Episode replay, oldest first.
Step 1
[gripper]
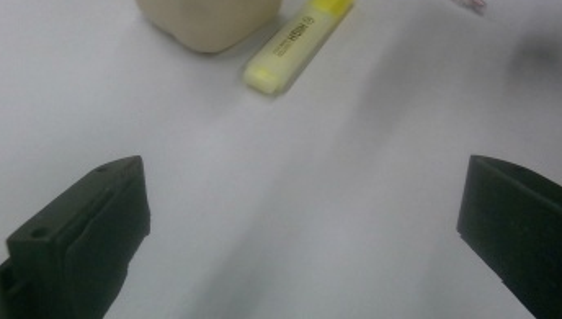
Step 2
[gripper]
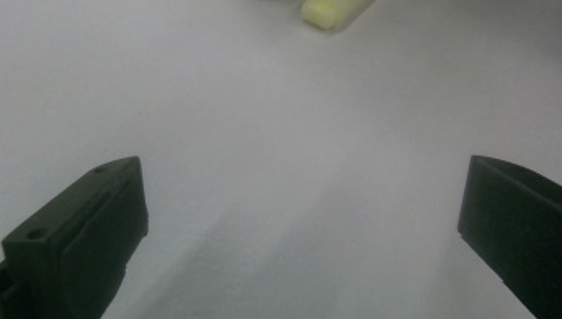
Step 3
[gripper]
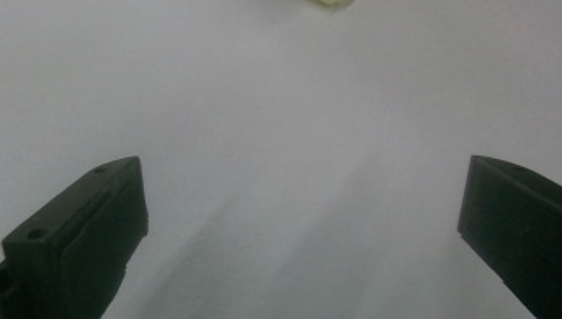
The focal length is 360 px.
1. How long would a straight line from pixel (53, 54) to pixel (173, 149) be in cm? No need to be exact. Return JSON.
{"estimate_cm": 9}
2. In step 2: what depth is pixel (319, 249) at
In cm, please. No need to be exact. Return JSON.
{"estimate_cm": 14}
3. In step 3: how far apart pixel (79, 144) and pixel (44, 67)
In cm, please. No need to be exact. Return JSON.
{"estimate_cm": 5}
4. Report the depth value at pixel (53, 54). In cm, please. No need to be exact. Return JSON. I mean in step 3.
{"estimate_cm": 17}
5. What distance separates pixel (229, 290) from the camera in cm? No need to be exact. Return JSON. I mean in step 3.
{"estimate_cm": 12}
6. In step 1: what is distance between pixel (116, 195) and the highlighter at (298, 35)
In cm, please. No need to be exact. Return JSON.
{"estimate_cm": 18}
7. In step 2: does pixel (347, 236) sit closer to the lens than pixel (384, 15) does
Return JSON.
{"estimate": true}
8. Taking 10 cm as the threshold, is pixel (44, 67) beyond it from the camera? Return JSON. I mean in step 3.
{"estimate": true}
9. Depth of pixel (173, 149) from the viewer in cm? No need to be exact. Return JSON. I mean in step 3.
{"estimate_cm": 15}
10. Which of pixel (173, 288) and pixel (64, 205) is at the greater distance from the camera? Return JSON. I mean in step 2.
{"estimate": "pixel (173, 288)"}
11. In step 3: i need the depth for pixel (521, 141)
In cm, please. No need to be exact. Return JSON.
{"estimate_cm": 16}
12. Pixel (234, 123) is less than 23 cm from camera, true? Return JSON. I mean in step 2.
{"estimate": true}
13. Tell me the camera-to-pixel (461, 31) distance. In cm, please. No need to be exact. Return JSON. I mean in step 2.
{"estimate_cm": 22}
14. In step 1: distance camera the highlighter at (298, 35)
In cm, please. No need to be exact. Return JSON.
{"estimate_cm": 22}
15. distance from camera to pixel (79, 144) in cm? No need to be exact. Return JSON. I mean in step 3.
{"estimate_cm": 15}
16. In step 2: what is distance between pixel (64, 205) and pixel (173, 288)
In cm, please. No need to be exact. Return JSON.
{"estimate_cm": 7}
